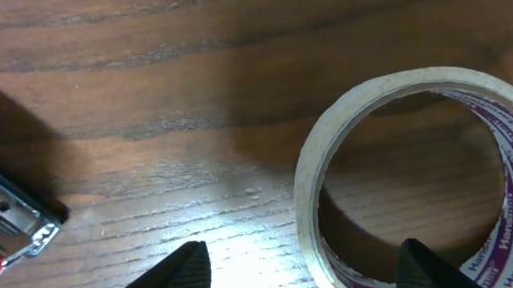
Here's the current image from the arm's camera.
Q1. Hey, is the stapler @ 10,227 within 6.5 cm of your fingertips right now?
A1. No.

